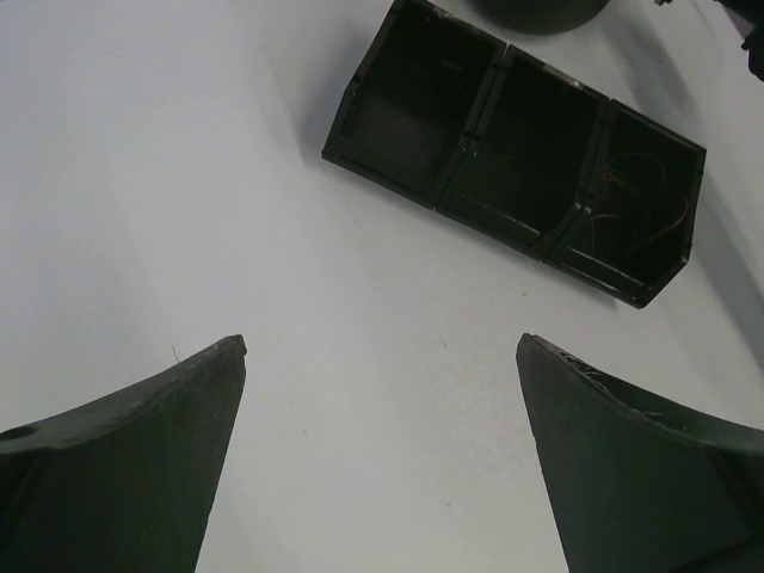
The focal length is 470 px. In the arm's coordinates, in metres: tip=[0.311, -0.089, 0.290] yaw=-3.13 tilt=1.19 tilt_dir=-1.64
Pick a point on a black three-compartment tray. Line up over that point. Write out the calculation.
Black three-compartment tray: pixel (412, 125)
Where the gripper would land: (318, 402)
Offset right in the image ≈ 0.088 m
Offset up in the image ≈ 0.293 m
Image right, in the arm's axes = (cos(yaw), sin(yaw)) = (cos(-3.13), sin(-3.13)) = (-1.000, -0.012)
Image up, in the arm's axes = (-sin(yaw), cos(yaw)) = (0.012, -1.000)
Move = offset right · image right + offset up · image up = 0.088 · (-1.000, -0.012) + 0.293 · (0.012, -1.000) = (-0.084, -0.294) m
Target = tip + move = (0.311, -0.089) + (-0.084, -0.294) = (0.227, -0.383) m
Distance to move = √((-0.084)² + (-0.294)²) = 0.306 m
Lined up already (within 0.02 m)? 0.306 ≥ 0.02, so no
